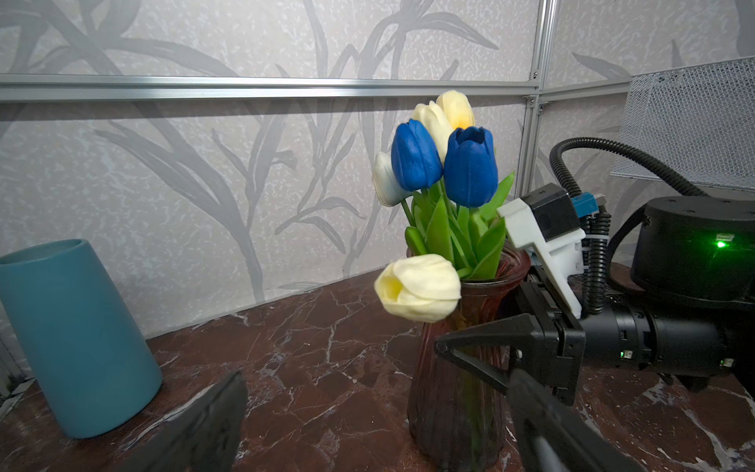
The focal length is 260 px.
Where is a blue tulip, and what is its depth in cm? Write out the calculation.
Position in the image: (470, 172)
Edge pixels: (444, 170), (495, 164)
Size in pixels = sqrt((495 - 444)^2 + (170 - 164)^2) = 51 px
Real size ≈ 3.0 cm
Distance = focal length * real size / size in pixels = 260 * 3.0 / 51 = 15.3 cm
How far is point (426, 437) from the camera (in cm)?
26.4
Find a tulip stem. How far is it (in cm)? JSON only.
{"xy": [413, 225], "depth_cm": 21.1}
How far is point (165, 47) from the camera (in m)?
0.416
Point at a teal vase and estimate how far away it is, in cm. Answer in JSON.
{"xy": [90, 359], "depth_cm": 30.1}
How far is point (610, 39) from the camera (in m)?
0.610
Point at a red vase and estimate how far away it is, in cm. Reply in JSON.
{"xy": [457, 423], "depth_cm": 24.1}
